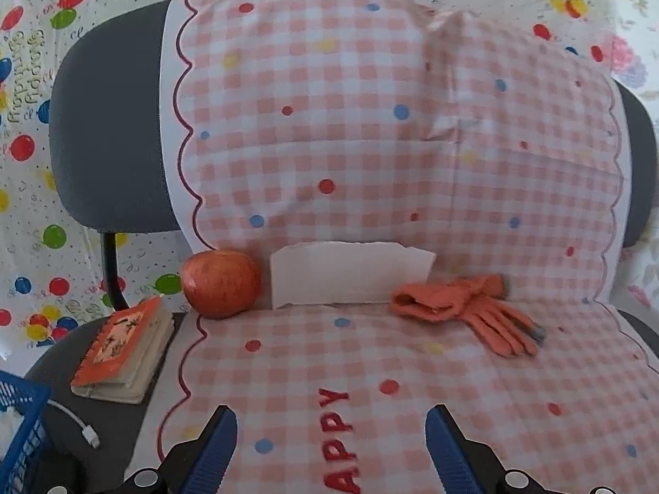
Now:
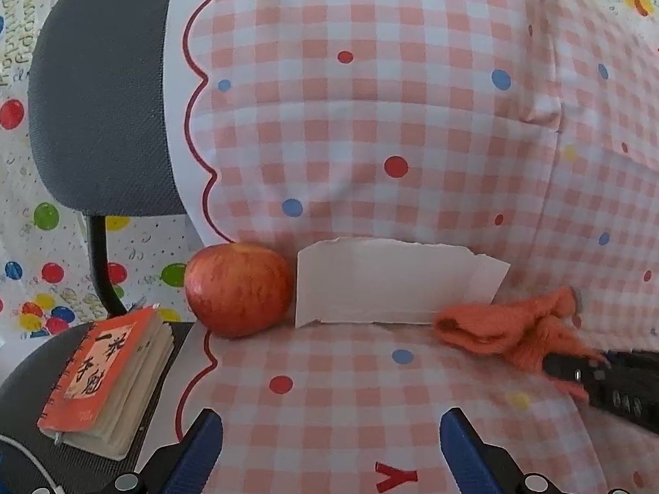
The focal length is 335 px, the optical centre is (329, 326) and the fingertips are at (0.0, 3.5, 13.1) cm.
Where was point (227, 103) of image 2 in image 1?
[207, 148]
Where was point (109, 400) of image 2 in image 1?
[131, 357]
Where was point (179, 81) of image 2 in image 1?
[172, 131]
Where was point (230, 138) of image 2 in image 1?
[210, 174]
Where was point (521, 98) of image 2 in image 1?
[419, 122]
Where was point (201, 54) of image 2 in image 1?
[187, 111]
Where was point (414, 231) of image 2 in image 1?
[346, 230]
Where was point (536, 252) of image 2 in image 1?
[454, 239]
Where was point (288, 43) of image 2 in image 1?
[247, 102]
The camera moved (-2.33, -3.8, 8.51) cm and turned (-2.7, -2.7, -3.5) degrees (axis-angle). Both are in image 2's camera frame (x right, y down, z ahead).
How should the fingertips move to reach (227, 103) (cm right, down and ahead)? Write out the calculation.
Match in image 1: (207, 148)
Lens distortion: too large to triangulate
Depth by eye ~ 17.4 cm
Right of the camera ~ -6.6 cm
Down from the camera ~ -14.5 cm
From the fingertips = (right, down, depth) - fingertips = (-6.6, -14.5, 17.4) - (0.0, 3.5, 13.1) = (-6.6, -18.0, 4.3) cm
Would closing now pinch that exact spot? no
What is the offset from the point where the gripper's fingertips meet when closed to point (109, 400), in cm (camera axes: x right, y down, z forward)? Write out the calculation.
Match in image 1: (131, 357)
Lens distortion: too large to triangulate
Depth by eye ~ 15.9 cm
Right of the camera ~ -12.7 cm
Down from the camera ~ 4.3 cm
From the fingertips = (right, down, depth) - fingertips = (-12.7, 4.3, 15.9) - (0.0, 3.5, 13.1) = (-12.7, 0.8, 2.8) cm
Would closing now pinch that exact spot? no
